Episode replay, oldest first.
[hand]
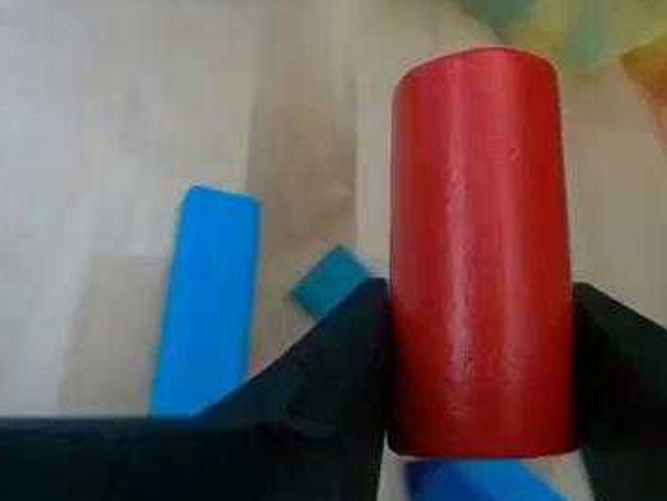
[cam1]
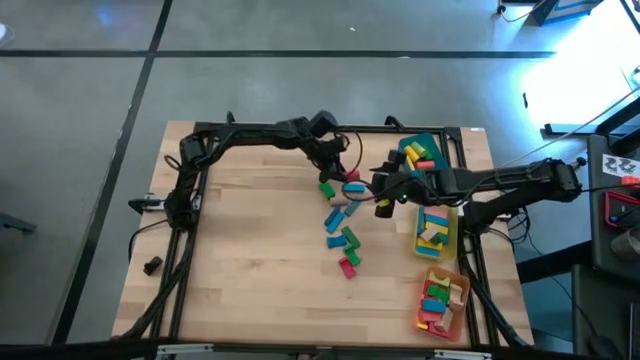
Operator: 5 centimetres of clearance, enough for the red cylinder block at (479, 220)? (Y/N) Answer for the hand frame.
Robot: Y
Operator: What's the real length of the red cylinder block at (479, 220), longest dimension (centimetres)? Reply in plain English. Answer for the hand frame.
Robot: 6.0 centimetres end to end.
